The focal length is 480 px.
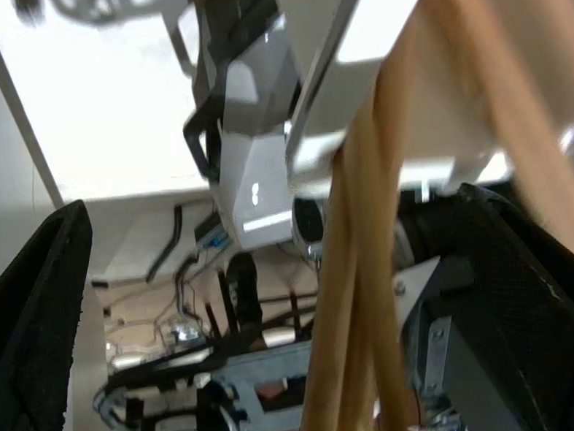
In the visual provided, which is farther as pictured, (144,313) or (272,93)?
(144,313)

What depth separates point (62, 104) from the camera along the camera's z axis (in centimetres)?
80.4

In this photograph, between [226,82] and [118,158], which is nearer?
[226,82]

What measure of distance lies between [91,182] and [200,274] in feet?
1.991

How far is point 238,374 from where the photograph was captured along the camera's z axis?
41.1 centimetres

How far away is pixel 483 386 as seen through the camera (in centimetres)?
37.4

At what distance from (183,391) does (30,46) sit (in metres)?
0.585

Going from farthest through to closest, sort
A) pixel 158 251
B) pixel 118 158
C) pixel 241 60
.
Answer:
pixel 158 251
pixel 118 158
pixel 241 60

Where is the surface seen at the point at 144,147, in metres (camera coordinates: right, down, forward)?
(-0.298, -0.139, 0.961)

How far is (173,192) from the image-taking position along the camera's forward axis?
1.126 metres

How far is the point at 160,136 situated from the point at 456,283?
0.692m

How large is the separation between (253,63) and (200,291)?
1.217m

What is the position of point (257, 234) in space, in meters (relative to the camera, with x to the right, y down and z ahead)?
(-0.058, 0.034, 0.864)

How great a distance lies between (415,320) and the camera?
1.372 feet

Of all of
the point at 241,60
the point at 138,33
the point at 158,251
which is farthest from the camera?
the point at 158,251

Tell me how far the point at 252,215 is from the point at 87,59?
1.194ft

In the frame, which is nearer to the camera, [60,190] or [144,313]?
[60,190]

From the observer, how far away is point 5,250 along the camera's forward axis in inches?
22.46

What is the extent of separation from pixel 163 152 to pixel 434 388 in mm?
725

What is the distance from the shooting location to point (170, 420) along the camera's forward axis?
0.398 m

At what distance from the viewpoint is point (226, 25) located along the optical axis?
21.42 inches

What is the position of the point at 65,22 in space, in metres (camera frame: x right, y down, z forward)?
(-0.326, -0.283, 0.675)

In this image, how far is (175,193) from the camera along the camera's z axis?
1128 millimetres
